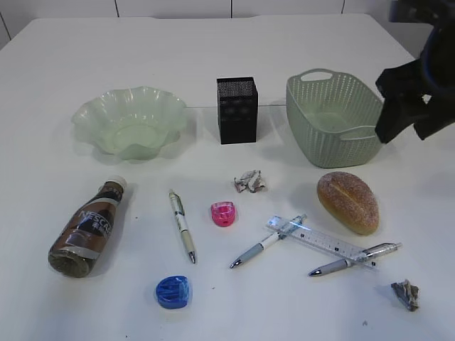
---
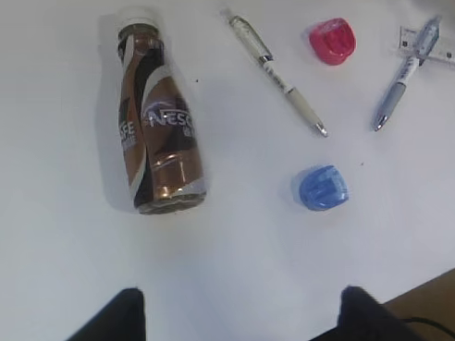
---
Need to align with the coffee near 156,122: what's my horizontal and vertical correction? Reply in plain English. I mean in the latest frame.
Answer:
To line the gripper up with the coffee near 156,122, it should move 0.062 meters left and 0.006 meters up.
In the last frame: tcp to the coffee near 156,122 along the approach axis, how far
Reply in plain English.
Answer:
The forward distance from the fingertips along the gripper's pointing direction to the coffee near 156,122 is 0.231 meters.
